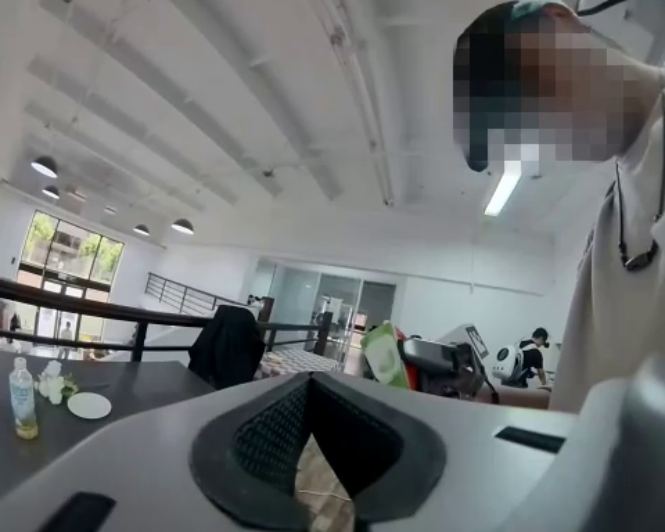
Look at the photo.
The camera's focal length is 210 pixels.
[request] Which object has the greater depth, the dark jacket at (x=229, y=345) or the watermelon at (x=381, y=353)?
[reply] the dark jacket
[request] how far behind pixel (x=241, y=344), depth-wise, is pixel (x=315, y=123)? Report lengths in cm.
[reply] 90 cm
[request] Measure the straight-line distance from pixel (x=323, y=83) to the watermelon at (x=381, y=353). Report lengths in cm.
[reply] 208 cm
